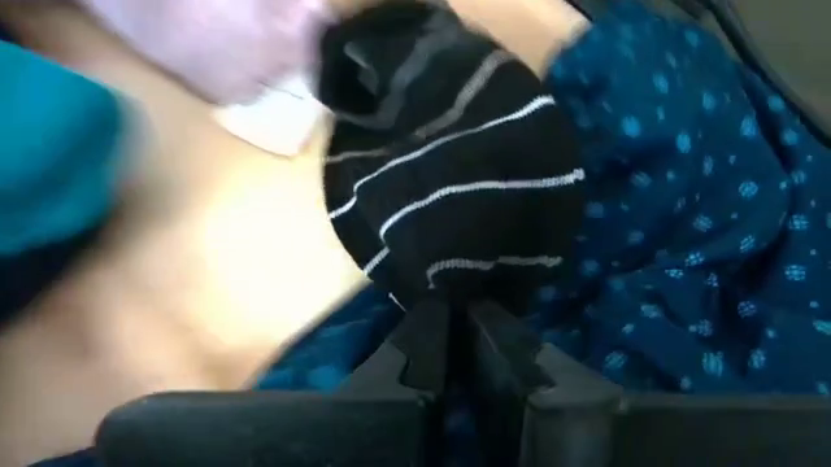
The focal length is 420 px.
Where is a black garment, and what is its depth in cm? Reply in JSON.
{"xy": [451, 160], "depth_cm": 12.1}
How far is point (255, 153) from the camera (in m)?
0.179
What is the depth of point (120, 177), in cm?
17.4
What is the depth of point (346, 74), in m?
0.154
